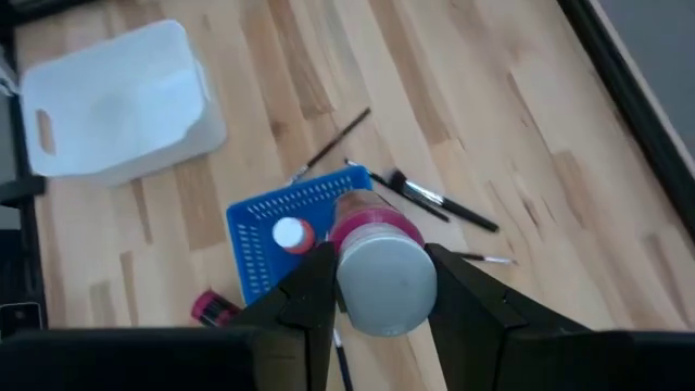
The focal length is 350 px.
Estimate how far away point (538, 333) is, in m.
0.056
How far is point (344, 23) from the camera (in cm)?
47.3
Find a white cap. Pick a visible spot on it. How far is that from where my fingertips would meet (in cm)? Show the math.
Where the fingertips would meet: pixel (382, 258), depth ≈ 10.9 cm
White cap: pixel (288, 232), depth ≈ 31.3 cm
Forward = object depth − fingertip depth = 31.3 − 10.9 = 20.4 cm
Right of the fingertips ≈ -6.3 cm
Down from the fingertips ≈ 1.2 cm
Distance = √(forward² + right² + down²) = √(20.4² + (-6.3)² + 1.2²) = 21.4 cm
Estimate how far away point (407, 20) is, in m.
0.466
